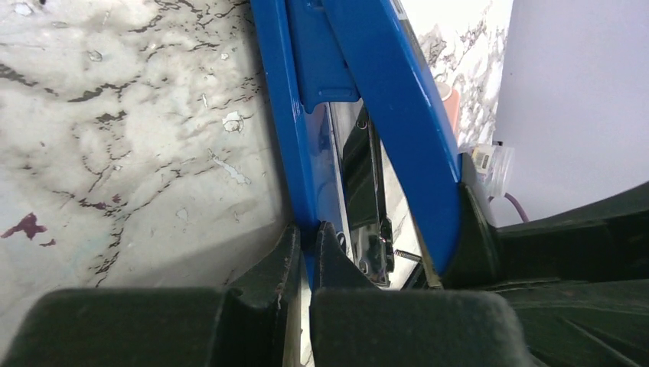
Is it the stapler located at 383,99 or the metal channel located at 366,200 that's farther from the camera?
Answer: The metal channel.
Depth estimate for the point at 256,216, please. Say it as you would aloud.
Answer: Thirteen centimetres.
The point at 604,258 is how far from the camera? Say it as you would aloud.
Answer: Thirteen centimetres.
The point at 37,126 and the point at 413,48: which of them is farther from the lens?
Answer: The point at 413,48.
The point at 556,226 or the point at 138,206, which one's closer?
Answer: The point at 138,206.
